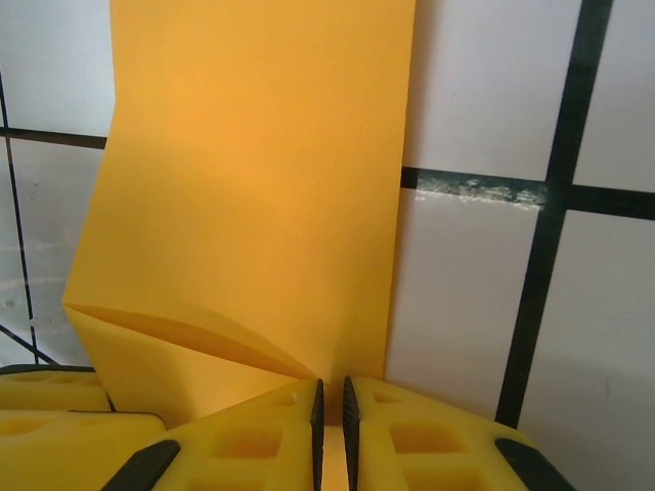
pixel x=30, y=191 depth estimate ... 16.3 cm
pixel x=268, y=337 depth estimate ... 10.2 cm
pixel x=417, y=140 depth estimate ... 7.5 cm
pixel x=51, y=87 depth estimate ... 14.0 cm
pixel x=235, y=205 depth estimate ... 9.9 cm
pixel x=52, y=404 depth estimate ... 11.0 cm
